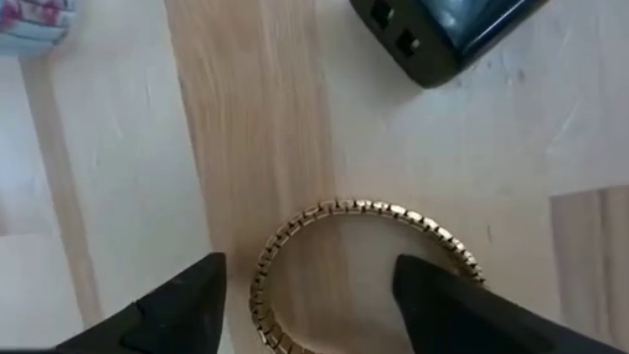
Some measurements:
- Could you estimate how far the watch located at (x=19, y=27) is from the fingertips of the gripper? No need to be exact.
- ~9 cm
